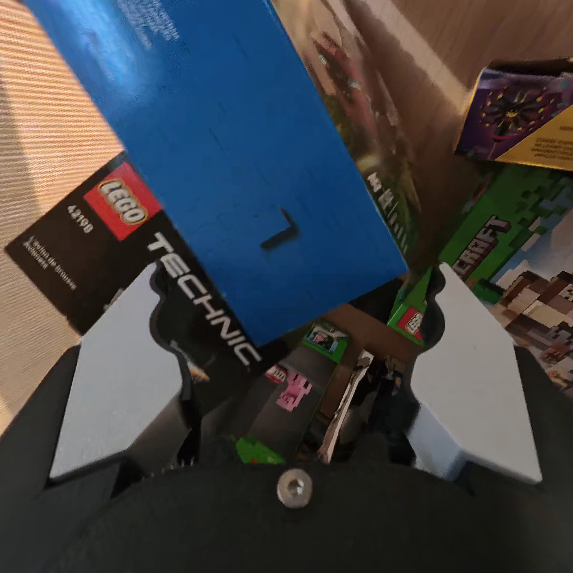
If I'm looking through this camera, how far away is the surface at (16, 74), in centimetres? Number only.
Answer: 18.7
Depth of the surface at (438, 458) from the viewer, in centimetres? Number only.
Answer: 6.0
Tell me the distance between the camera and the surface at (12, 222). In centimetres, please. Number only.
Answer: 21.7
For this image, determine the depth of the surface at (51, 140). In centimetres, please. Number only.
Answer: 21.6
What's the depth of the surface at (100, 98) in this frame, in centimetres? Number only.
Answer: 11.6
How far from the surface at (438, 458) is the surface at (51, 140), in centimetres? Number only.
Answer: 28.9
